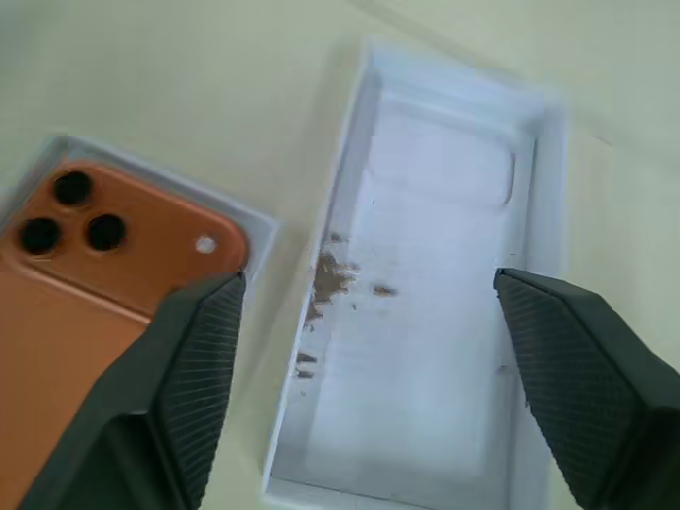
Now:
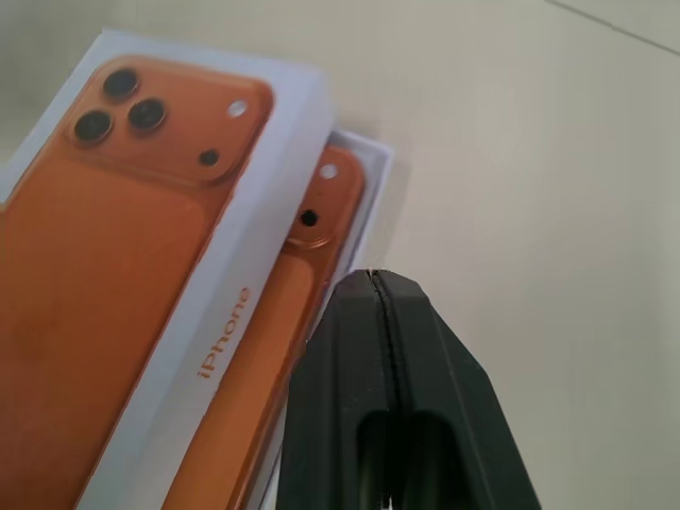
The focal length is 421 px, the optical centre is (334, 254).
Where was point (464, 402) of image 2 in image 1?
on the gripper
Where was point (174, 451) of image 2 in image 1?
out of view
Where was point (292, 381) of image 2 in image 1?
on the gripper
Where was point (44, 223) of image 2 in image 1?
out of view
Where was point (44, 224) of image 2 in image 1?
out of view
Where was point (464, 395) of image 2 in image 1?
on the gripper
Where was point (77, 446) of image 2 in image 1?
out of view
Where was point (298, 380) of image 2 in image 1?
on the gripper
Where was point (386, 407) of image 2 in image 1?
on the gripper
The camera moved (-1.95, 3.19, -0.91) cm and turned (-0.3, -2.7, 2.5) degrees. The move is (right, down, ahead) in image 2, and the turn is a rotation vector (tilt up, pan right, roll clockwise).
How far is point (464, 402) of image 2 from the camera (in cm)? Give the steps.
In image 1: it moves with the camera, so can't triangulate
Depth by eye: about 6.0 cm
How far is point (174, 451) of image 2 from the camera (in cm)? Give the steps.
In image 1: out of view, so can't triangulate
Depth by eye: about 10.9 cm
